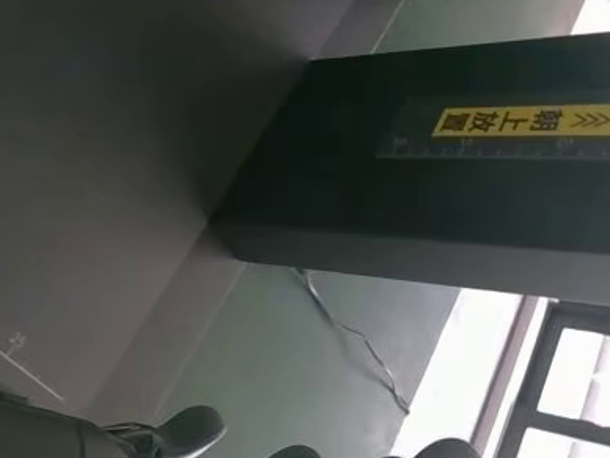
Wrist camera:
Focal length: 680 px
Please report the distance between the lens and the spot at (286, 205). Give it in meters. 0.358 m
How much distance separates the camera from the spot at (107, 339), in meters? 0.329 m
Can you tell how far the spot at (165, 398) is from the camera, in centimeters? 36.5 cm
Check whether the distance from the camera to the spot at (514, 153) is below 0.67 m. yes
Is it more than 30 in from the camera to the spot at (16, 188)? no
